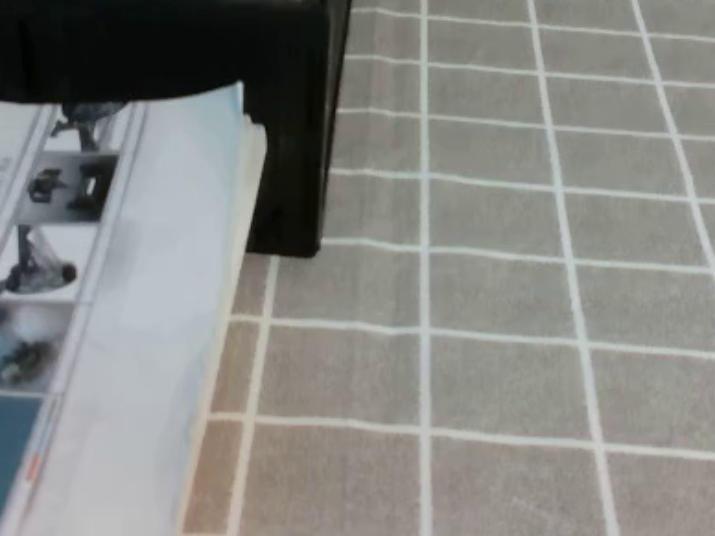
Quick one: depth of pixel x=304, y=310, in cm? ~34.5 cm
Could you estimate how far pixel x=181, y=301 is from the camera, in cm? ~25.8 cm
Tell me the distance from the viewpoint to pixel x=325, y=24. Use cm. ~30.1 cm
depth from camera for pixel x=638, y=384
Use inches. ~13.1 in
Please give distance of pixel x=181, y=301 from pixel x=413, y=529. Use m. ~0.087 m
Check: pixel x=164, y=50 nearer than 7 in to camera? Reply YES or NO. NO
